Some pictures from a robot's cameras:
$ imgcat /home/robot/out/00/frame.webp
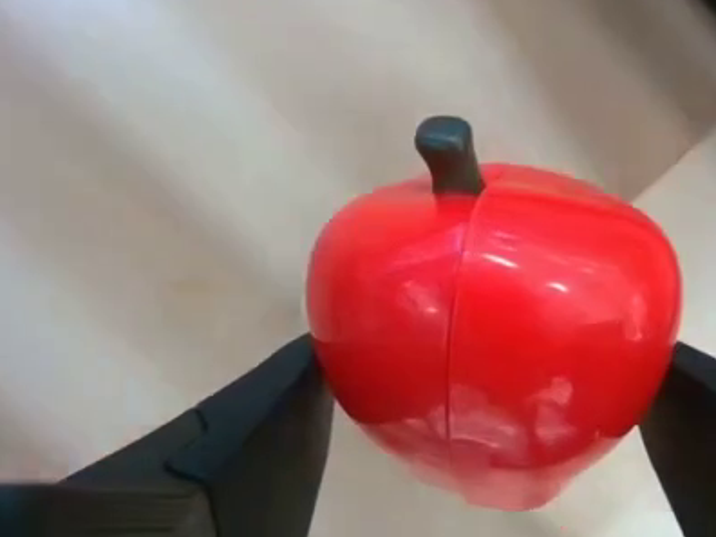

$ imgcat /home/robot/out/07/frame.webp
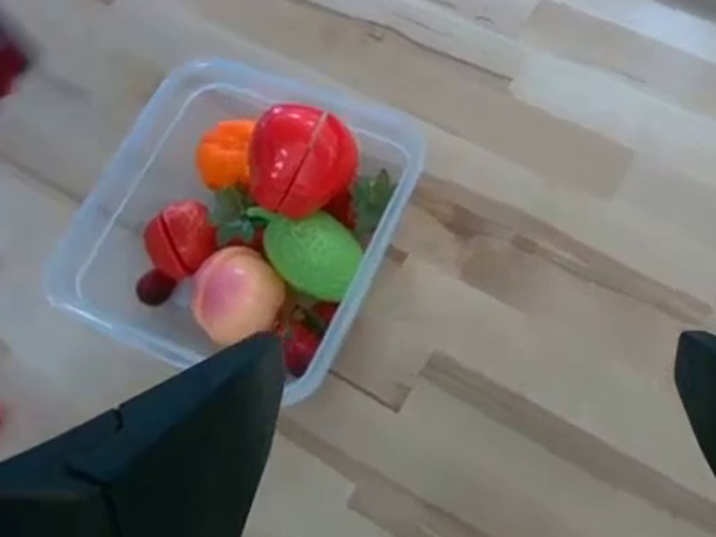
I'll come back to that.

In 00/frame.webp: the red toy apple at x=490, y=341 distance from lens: 7.7 cm
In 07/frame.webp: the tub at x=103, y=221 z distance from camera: 36.1 cm
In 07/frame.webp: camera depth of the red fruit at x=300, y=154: 31.5 cm
